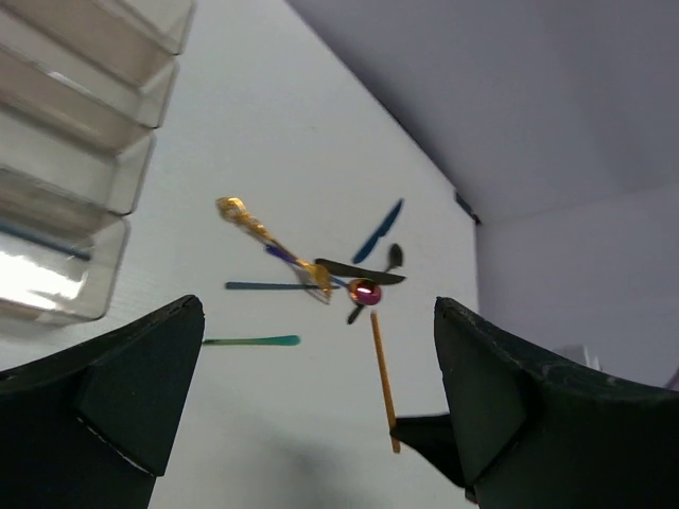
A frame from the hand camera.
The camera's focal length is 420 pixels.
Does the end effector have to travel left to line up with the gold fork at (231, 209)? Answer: yes
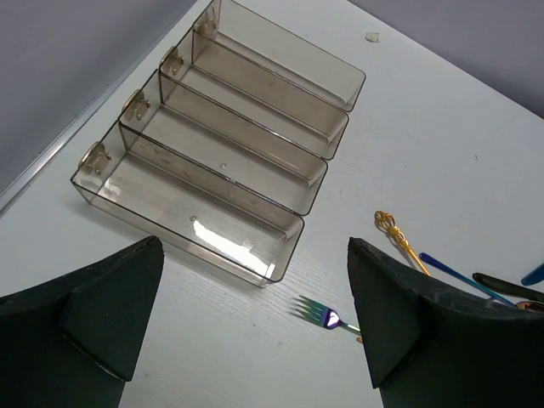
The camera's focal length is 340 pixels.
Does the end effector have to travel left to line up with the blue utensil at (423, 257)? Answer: no
